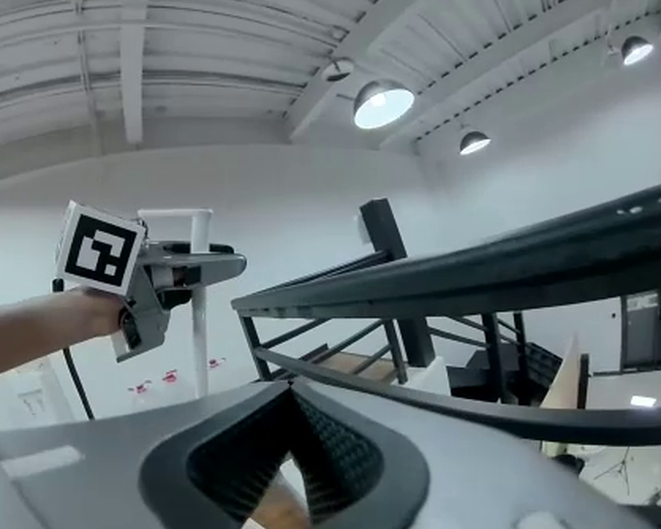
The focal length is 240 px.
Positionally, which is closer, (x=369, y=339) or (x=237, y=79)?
(x=237, y=79)

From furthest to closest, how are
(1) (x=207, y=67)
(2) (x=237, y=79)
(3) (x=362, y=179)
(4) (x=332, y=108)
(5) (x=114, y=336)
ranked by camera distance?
(3) (x=362, y=179) → (4) (x=332, y=108) → (2) (x=237, y=79) → (1) (x=207, y=67) → (5) (x=114, y=336)

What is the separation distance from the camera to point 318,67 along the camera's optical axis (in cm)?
216.9

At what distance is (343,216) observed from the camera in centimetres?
330.2

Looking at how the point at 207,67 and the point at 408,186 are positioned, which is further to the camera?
the point at 408,186

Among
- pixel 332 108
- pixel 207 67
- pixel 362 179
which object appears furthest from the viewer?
pixel 362 179

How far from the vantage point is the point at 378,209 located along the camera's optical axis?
1570mm

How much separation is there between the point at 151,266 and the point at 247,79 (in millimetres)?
2685

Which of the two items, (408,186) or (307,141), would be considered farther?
(408,186)

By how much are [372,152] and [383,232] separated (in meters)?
3.018

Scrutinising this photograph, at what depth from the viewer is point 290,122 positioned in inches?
110.11

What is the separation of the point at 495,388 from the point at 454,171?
418.4 cm

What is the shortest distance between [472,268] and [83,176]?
277.7cm

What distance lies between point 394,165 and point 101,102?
4485mm

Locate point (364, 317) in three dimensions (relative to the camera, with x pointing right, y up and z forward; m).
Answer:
(0.058, -0.089, 0.401)

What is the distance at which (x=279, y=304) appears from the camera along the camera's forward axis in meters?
0.623

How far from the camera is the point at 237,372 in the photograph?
2104 mm

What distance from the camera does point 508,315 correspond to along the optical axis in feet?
13.288

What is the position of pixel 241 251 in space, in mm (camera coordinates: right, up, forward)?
(-912, 139, 2326)

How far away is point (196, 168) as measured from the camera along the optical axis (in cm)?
213.4

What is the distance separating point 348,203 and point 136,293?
3.381m

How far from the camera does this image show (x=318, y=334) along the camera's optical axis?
8.929 ft

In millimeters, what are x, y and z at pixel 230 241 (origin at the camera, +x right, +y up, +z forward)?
(-1012, 235, 2269)
